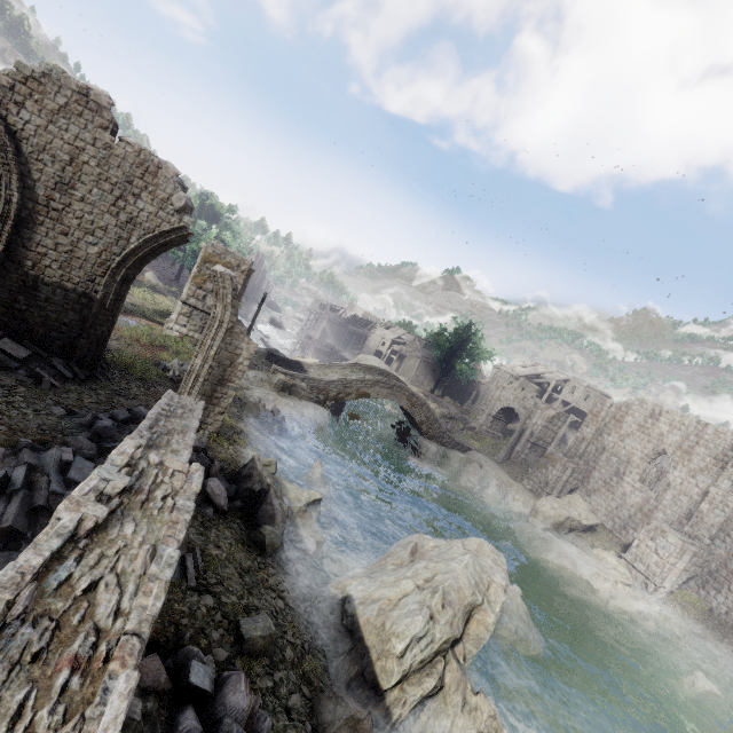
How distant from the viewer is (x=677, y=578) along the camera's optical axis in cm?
2098

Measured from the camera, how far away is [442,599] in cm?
837

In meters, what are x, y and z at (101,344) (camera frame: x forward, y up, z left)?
(11.62, 0.71, 8.40)

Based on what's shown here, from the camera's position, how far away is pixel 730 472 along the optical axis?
2183 cm

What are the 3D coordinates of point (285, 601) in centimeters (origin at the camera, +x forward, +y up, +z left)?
(838, -538, 185)

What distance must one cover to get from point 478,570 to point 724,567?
2049 cm

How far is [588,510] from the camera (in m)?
25.5

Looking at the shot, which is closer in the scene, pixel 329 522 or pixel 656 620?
pixel 329 522

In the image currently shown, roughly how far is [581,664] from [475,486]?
14.2 meters

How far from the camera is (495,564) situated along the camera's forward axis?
11664 millimetres

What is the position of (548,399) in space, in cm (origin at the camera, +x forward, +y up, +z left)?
(4822, -429, -2388)

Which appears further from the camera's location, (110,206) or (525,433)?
(525,433)

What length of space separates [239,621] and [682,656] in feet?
70.0

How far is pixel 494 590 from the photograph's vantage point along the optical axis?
10.2 metres

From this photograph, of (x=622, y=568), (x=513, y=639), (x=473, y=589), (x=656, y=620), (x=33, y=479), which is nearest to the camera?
(x=33, y=479)

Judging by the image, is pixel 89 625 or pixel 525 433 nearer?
pixel 89 625

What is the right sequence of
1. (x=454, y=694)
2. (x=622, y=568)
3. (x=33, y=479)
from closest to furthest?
(x=33, y=479) < (x=454, y=694) < (x=622, y=568)

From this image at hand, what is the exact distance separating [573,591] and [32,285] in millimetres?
25702

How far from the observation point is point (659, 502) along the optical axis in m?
24.6

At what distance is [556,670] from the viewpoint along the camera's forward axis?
1338 centimetres

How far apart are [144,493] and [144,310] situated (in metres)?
22.5

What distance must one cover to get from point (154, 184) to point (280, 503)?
1015cm

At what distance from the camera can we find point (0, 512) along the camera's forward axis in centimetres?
557
